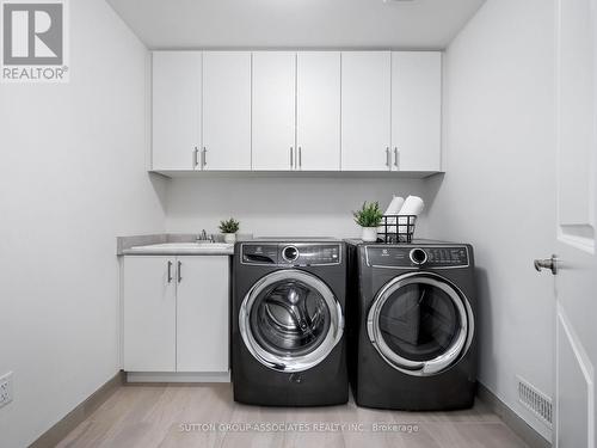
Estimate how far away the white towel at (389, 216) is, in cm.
237.7
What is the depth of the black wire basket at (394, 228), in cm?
224.4
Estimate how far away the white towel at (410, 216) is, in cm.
220.5
